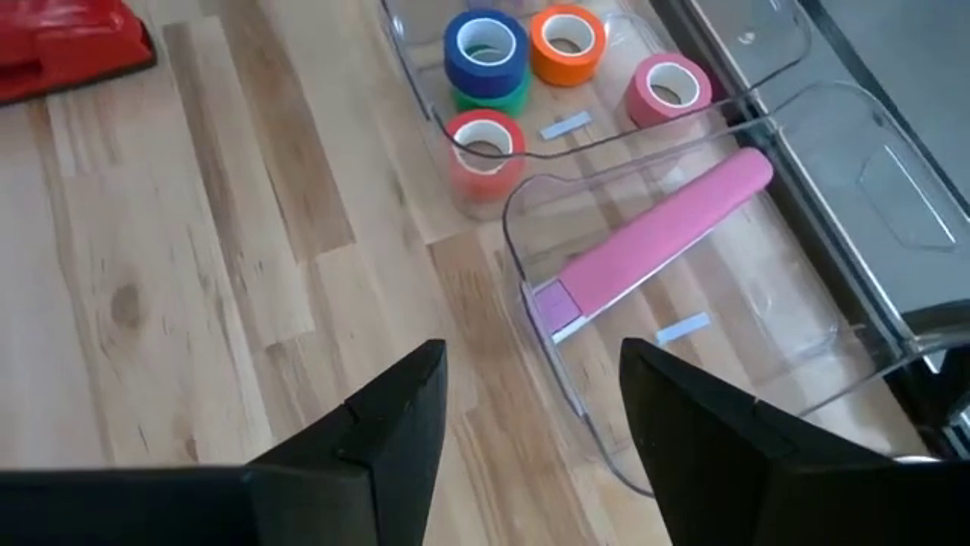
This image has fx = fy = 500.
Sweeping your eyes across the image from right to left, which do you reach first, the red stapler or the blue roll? the blue roll
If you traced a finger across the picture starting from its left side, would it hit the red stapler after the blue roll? no
